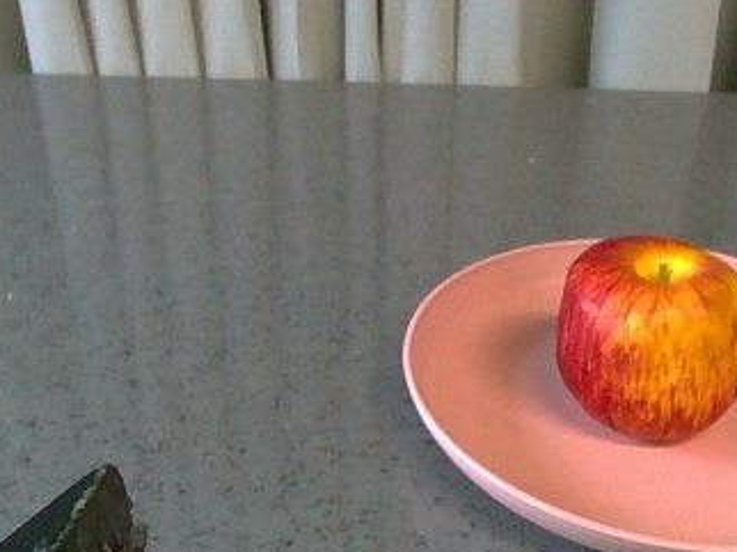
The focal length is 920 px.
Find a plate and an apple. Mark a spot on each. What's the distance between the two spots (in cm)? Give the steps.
Plate: pixel (474, 445), depth ≈ 32.4 cm
Apple: pixel (658, 337), depth ≈ 30.4 cm
Difference across the image ≈ 7.1 cm
Depth difference = 32.4 - 30.4 = 2.0 cm
Distance = √(difference across the image² + depth difference²) = √(7.1² + 2.0²) = 7.4 cm
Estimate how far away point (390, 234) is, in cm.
50.0
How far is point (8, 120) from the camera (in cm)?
64.6
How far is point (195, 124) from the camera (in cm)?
64.3
